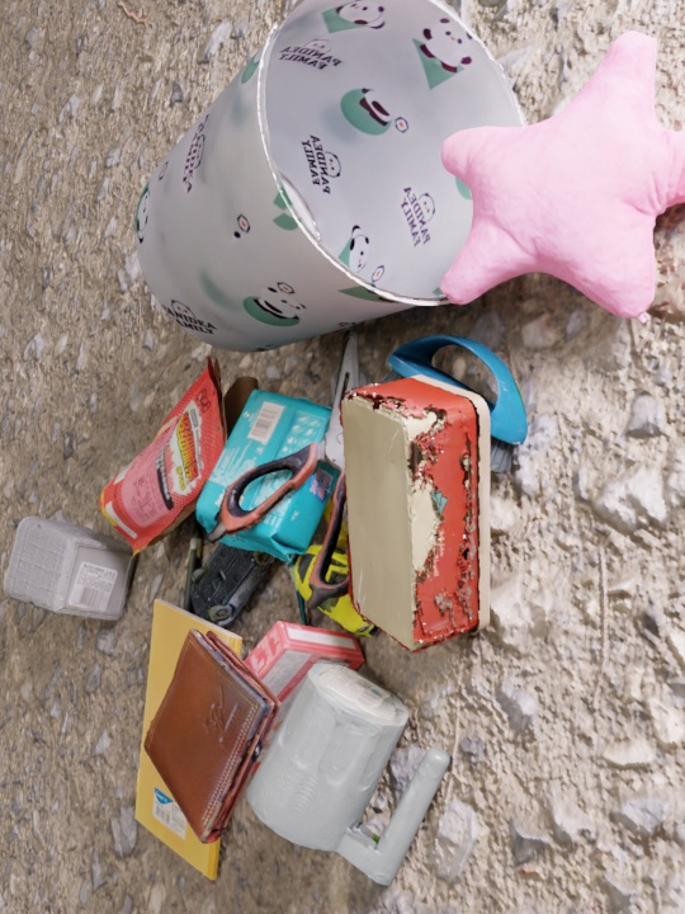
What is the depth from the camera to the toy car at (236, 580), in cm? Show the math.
Edges: (255, 551), (221, 626)
Real span across the line of sight ≈ 7.1 cm
Span in pixels = √((255 - 221)² + (626 - 551)²) = 82 px
Focal length ≈ 1160 px
Distance = focal length · real span / span in pixels = 1160 · 7.1 / 82 = 100.4 cm
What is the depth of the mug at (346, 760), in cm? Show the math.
Edges: (380, 686), (301, 846)
Real span across the line of sight ≈ 12.5 cm
Span in pixels = √((380 - 301)² + (846 - 686)²) = 178 px
Distance = focal length · real span / span in pixels = 1160 · 12.5 / 178 = 81.5 cm
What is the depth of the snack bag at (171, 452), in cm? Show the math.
Edges: (220, 375), (105, 517)
Real span across the line of sight ≈ 16.7 cm
Span in pixels = √((220 - 105)² + (517 - 375)²) = 183 px
Distance = focal length · real span / span in pixels = 1160 · 16.7 / 183 = 105.9 cm
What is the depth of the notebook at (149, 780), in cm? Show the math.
Edges: (198, 618), (175, 853)
Real span across the line of sight ≈ 20.5 cm
Span in pixels = √((198 - 175)² + (853 - 618)²) = 236 px
Distance = focal length · real span / span in pixels = 1160 · 20.5 / 236 = 100.8 cm
